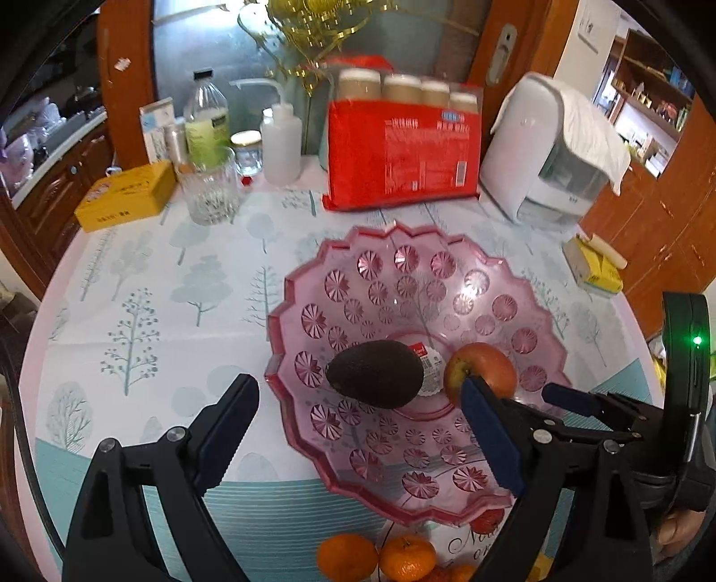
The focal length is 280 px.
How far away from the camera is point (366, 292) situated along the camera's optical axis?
274 mm

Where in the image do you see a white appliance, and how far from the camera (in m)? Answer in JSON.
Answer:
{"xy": [550, 152], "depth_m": 0.312}

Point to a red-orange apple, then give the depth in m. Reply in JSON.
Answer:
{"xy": [487, 367], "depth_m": 0.205}

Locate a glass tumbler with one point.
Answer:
(210, 188)

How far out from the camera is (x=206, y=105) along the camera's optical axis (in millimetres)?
291

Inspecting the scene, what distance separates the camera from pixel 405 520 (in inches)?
5.01

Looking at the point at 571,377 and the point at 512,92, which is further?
the point at 512,92

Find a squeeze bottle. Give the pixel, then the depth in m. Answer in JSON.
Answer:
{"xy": [279, 143], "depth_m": 0.351}

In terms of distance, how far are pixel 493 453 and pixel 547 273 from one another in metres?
0.439

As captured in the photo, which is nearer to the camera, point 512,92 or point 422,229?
point 422,229

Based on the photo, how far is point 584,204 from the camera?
39.7 centimetres

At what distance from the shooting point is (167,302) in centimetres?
25.9

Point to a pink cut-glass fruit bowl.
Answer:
(488,306)

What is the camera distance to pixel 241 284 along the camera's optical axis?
0.288 m

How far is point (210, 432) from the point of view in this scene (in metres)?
0.072

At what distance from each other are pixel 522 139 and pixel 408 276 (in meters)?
0.351

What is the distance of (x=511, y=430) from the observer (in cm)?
7.1

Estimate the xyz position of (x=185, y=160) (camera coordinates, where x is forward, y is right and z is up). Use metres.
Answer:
(0.354, -0.288, 0.241)

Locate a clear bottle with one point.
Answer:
(207, 121)

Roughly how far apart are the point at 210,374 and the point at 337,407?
0.414ft

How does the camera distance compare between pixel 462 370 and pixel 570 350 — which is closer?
pixel 462 370

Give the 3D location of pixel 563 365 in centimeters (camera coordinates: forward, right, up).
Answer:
(21.2, 20.6, -6.1)

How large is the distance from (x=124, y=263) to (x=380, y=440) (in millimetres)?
382
